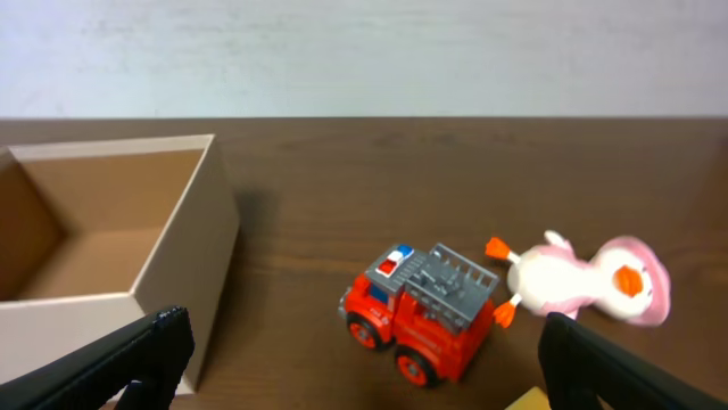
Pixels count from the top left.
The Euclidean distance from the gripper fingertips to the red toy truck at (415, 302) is 13 centimeters.
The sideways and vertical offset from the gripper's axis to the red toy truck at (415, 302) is 3 centimeters to the right and 7 centimeters down.
